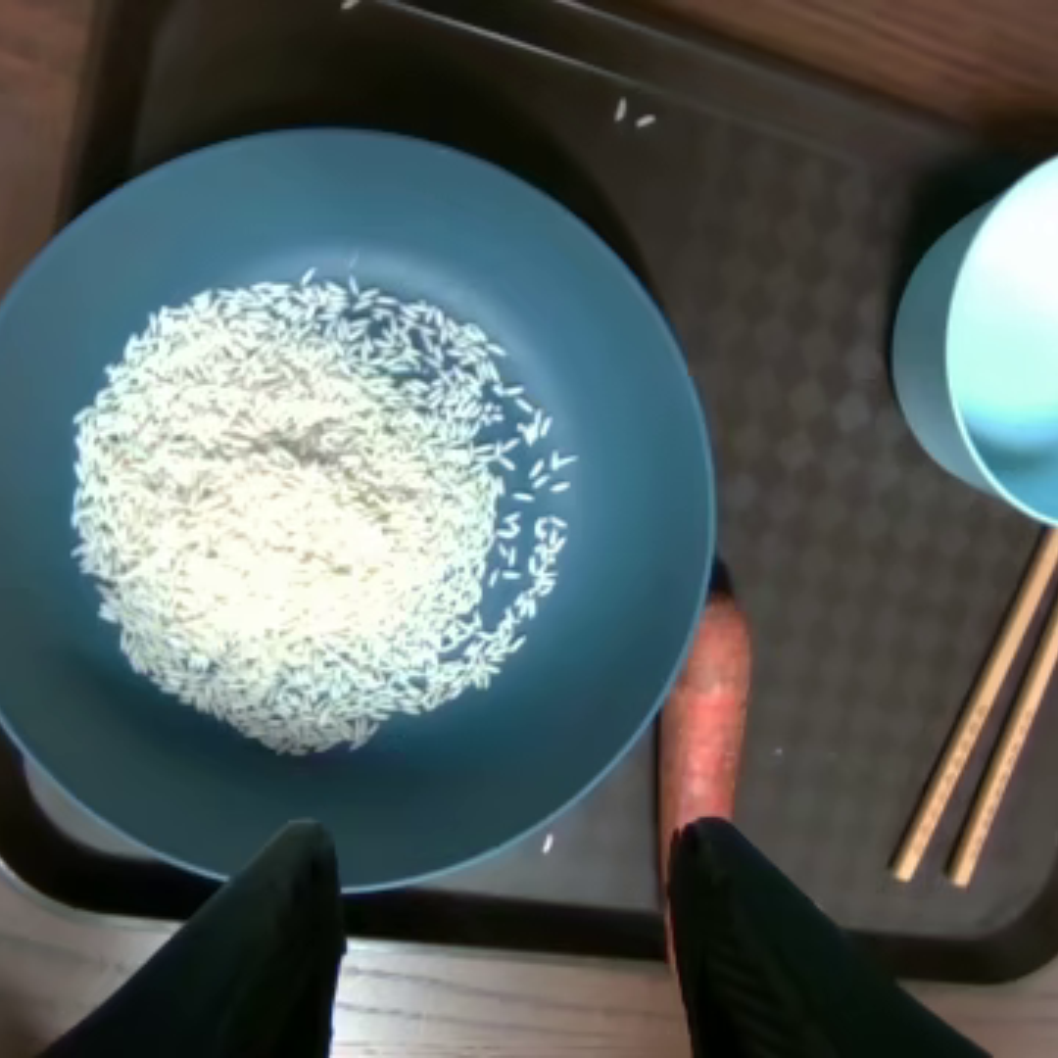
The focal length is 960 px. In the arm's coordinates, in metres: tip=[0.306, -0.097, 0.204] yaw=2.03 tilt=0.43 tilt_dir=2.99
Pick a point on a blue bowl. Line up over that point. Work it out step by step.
Blue bowl: at (371, 207)
Where the gripper would land: (333, 567)
Error right in the picture ≈ 0.010 m
Error up in the picture ≈ 0.104 m
Picture right, in the arm's axes = (cos(yaw), sin(yaw)) = (cos(2.03), sin(2.03)) = (-0.443, 0.896)
Picture up, in the arm's axes = (-sin(yaw), cos(yaw)) = (-0.896, -0.443)
Move = error right × picture right + error up × picture up = 0.010 × (-0.443, 0.896) + 0.104 × (-0.896, -0.443) = (-0.098, -0.037) m
New position = tip + move = (0.306, -0.097) + (-0.098, -0.037) = (0.208, -0.134) m
Length of the move = √((-0.098)² + (-0.037)²) = 0.105 m
Lined up to begin with (within 0.02 m)? 0.105 ≥ 0.02, so no
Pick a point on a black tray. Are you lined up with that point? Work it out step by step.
Black tray: at (771, 201)
Where the gripper would land: (333, 567)
Error right in the picture ≈ 0.144 m
Error up in the picture ≈ 0.118 m
Picture right, in the arm's axes = (cos(yaw), sin(yaw)) = (cos(2.03), sin(2.03)) = (-0.443, 0.896)
Picture up, in the arm's axes = (-sin(yaw), cos(yaw)) = (-0.896, -0.443)
Move = error right × picture right + error up × picture up = 0.144 × (-0.443, 0.896) + 0.118 × (-0.896, -0.443) = (-0.170, 0.077) m
New position = tip + move = (0.306, -0.097) + (-0.170, 0.077) = (0.136, -0.020) m
Length of the move = √((-0.170)² + 0.077²) = 0.187 m
Lined up (within 0.02 m)? 0.187 ≥ 0.02, so no
